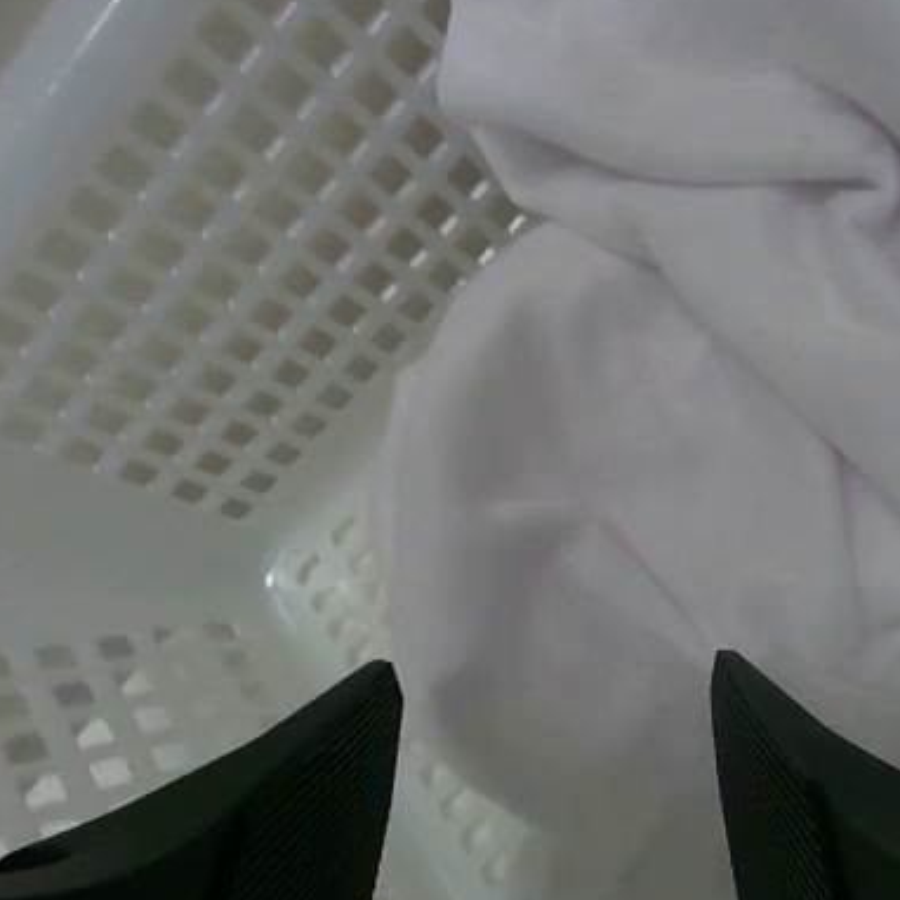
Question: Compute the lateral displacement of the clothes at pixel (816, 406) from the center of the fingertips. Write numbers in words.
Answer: right: five centimetres

